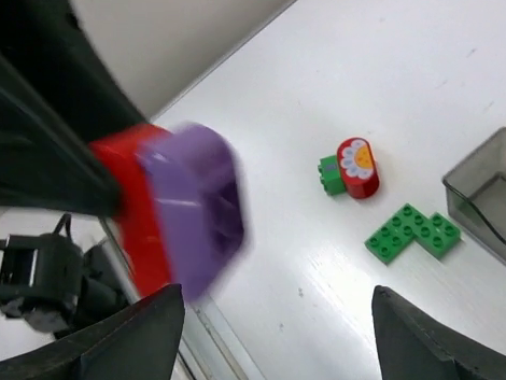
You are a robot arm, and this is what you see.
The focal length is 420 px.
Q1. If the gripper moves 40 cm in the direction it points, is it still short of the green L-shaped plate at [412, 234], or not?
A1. no

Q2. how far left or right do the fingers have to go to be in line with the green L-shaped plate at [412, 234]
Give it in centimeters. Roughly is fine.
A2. Roughly 13 cm to the right.

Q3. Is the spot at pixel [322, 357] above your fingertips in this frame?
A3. No.

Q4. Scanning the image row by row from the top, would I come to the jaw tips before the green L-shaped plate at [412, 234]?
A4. No.

